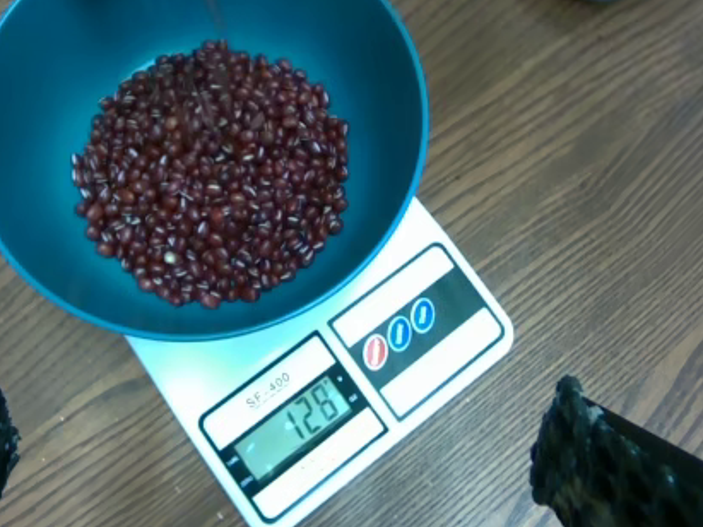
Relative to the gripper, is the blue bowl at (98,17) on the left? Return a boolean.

True

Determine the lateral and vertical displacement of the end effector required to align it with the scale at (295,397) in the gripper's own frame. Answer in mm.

right by 6 and down by 111

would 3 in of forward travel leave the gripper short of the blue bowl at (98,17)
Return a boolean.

True

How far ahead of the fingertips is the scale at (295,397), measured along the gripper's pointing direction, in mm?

121

